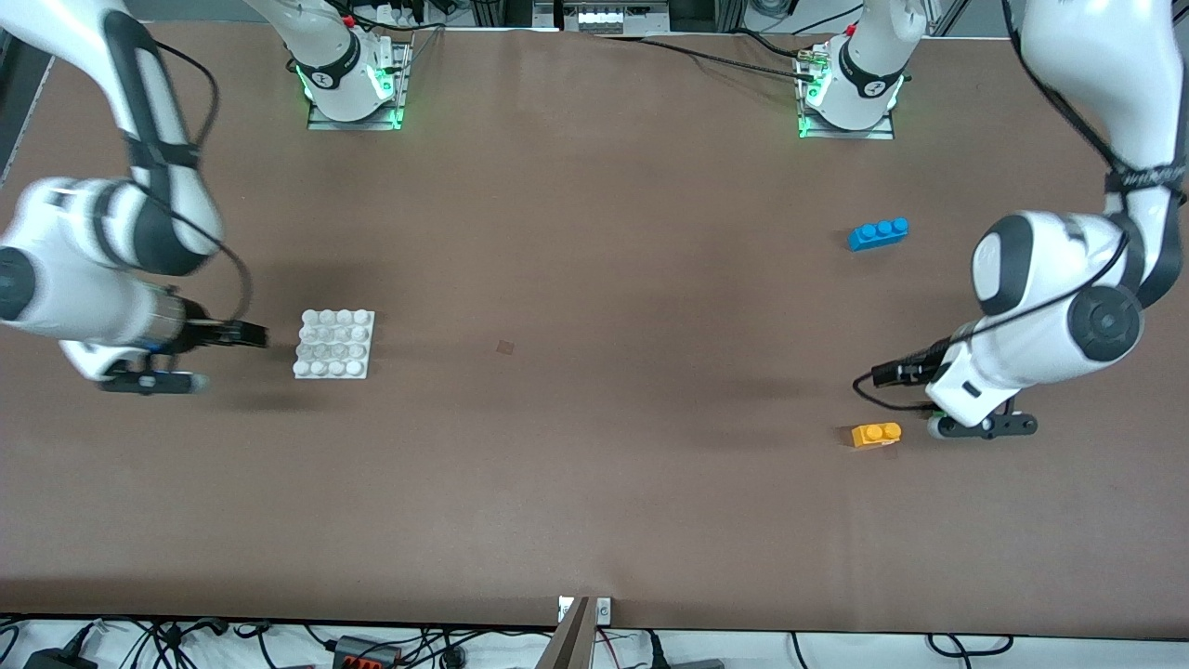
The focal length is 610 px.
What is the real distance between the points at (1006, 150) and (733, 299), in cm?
66.9
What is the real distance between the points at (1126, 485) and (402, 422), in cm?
124.0
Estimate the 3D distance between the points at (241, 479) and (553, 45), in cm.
105.6
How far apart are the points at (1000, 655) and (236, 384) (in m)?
1.353
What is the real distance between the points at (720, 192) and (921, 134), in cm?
44.9
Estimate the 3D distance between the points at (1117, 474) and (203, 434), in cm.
157.0
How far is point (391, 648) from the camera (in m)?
0.945
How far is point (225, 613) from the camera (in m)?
0.967
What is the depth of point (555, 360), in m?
1.103
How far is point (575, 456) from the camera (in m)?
1.045
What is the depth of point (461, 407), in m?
1.072
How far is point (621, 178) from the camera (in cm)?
122.1
